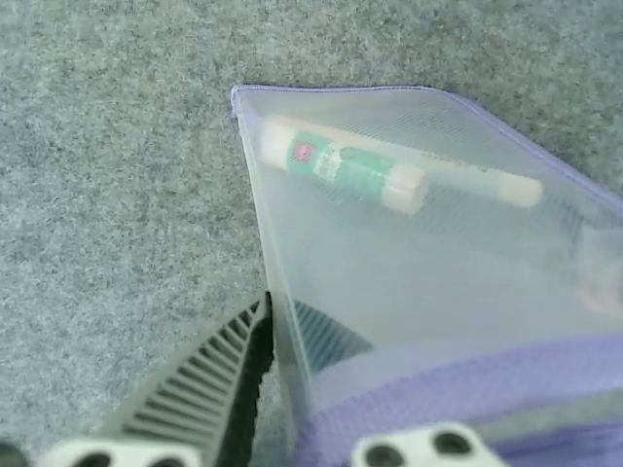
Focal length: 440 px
What distance is the point at (450,44) from the camera at in cm? Return JSON.
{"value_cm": 25.9}
Could you estimate how far the point at (42,130) is from the camera in cm? Return JSON.
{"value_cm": 24.1}
Give me the range from the camera to the point at (50,329). [cm] Return JSON.
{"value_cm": 24.5}
camera to the point at (194,188) distance pls
[cm] Return JSON.
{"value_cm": 24.9}
How far do you reckon the point at (450,44) is from the point at (42,130) in cm? Return JSON.
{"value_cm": 23.5}
